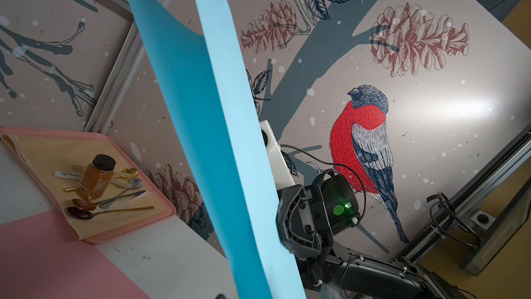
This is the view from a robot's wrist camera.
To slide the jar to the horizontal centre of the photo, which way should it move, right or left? right
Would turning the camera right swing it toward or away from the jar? away from
